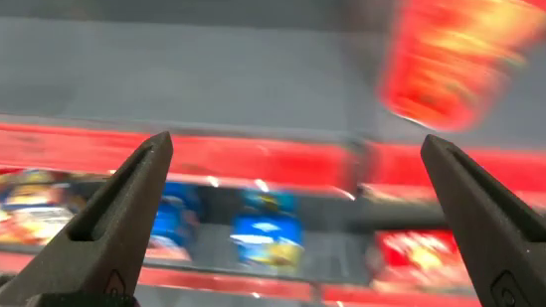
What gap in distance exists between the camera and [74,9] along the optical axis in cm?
36.0

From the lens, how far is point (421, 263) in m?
0.444

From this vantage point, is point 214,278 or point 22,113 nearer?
point 22,113

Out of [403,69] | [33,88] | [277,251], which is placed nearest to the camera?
[403,69]

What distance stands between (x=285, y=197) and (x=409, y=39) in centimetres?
35.6

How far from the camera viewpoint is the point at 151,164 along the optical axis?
0.332 ft

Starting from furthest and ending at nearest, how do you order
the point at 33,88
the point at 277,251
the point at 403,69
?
the point at 277,251
the point at 33,88
the point at 403,69

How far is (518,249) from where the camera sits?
2.87 inches

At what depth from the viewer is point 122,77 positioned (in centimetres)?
29.1

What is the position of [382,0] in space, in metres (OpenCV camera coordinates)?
(0.116, -0.163, 0.342)

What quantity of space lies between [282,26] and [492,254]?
0.287 m

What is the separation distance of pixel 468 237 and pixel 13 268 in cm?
79.0

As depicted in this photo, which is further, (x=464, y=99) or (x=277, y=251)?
(x=277, y=251)

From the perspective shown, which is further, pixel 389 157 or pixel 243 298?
pixel 243 298

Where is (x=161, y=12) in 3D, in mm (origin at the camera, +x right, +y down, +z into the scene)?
(-119, -151, 347)

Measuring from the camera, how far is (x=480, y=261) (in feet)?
0.285

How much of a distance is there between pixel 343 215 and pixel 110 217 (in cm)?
53.8

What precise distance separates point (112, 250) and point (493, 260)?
0.309ft

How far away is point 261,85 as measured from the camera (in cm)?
27.5

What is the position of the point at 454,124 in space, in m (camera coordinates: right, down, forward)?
(0.132, -0.021, 0.234)

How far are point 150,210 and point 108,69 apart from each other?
247 millimetres

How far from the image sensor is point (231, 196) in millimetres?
624

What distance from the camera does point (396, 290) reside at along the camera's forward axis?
503 mm
